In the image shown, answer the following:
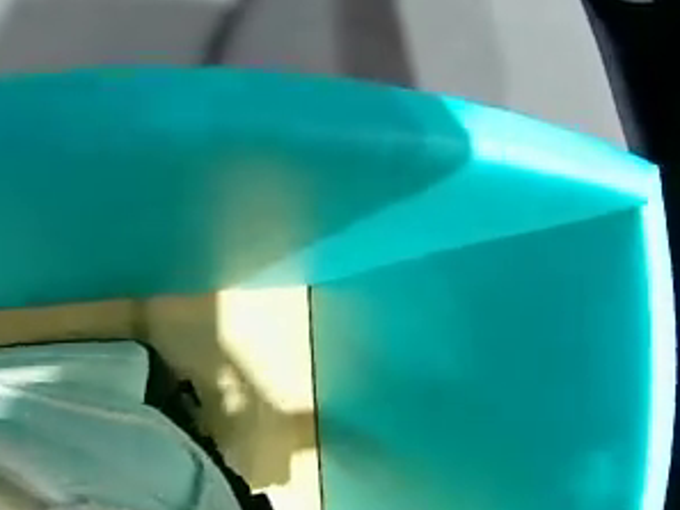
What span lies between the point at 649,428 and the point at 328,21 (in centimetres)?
20.9

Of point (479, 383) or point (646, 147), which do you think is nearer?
point (479, 383)

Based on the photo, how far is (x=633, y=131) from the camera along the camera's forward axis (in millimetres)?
330

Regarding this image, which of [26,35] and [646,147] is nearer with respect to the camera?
[26,35]

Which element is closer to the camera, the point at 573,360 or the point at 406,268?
the point at 573,360

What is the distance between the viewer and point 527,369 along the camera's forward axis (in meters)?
0.086

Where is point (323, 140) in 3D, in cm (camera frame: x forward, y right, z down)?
(4.3, -0.1, -1.0)

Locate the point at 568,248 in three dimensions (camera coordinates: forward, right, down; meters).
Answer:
(0.077, 0.040, -0.003)

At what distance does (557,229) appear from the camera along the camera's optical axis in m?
0.079

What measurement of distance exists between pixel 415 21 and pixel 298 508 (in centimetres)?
24.0

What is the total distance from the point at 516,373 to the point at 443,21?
0.727 ft

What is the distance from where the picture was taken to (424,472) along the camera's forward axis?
114mm

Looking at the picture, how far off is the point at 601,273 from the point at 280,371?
0.130 metres

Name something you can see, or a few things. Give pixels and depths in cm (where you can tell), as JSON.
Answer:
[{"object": "white shoe", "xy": [99, 485]}, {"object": "box wall", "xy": [488, 371], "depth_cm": 9.6}]

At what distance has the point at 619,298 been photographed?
68mm

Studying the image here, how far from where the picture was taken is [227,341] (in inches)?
6.64

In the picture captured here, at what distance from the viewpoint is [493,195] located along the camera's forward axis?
63mm

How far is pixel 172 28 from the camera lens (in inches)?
7.03
